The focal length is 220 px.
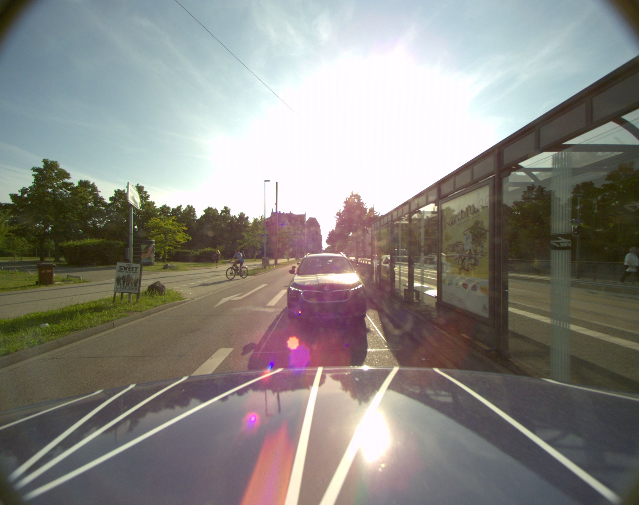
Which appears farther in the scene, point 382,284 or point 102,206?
point 102,206

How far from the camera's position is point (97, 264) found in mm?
22874

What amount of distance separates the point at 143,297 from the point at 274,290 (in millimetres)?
4820

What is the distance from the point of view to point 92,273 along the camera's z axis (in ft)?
54.3

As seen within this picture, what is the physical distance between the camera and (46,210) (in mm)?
28422

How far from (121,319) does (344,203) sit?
14624mm

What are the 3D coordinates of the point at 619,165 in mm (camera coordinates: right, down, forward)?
(3598, -1075, 2701)

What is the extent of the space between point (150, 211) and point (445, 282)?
49.2 metres

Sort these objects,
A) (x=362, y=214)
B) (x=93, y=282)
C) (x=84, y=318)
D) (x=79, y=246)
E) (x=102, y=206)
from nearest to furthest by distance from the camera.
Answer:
(x=84, y=318) → (x=93, y=282) → (x=362, y=214) → (x=79, y=246) → (x=102, y=206)

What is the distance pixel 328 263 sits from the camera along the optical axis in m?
5.99

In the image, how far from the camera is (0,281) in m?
12.0

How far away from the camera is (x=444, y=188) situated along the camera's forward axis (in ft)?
12.5

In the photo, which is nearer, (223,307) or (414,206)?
(414,206)

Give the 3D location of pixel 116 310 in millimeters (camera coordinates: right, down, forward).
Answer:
(-5757, 1553, 6320)

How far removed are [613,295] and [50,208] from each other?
173ft

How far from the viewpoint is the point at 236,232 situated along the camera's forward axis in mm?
57035

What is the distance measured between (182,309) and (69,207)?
38.0 meters

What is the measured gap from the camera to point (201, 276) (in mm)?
15231

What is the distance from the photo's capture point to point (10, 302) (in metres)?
6.92

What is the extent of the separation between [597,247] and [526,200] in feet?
105

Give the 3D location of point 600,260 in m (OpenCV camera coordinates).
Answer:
(24.74, 0.49, 19.87)

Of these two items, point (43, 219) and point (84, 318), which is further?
point (43, 219)

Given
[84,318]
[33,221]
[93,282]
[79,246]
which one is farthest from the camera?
[33,221]
